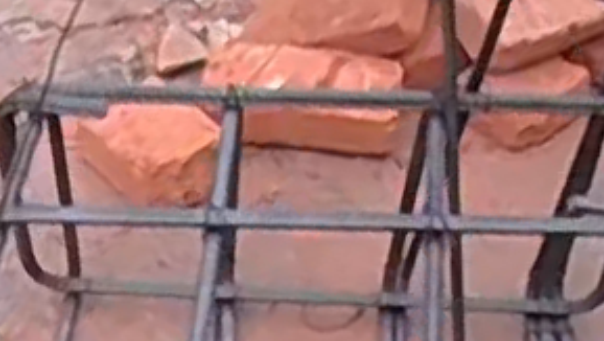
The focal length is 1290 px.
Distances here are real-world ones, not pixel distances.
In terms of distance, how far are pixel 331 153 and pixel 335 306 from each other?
0.544 ft

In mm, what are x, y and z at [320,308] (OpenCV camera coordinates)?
(13, 97, 903)

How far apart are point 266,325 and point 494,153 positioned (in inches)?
10.00

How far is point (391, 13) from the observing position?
1.026 metres

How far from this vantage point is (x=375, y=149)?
101.2 cm

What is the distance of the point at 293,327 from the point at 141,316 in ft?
0.354

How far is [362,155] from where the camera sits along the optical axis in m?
1.023

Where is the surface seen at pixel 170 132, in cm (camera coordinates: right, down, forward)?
(-9.8, -2.8, 96.3)

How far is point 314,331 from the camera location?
89.4cm

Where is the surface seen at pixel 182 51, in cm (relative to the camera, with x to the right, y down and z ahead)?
(-10.2, -10.2, 110.7)

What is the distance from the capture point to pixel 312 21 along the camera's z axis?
3.416 feet

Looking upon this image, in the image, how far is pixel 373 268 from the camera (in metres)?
0.926

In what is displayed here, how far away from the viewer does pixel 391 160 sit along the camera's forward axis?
3.339 feet

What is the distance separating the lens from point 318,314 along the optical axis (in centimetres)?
90.2

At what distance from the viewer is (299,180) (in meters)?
0.992

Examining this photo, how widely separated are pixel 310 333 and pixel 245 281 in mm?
61
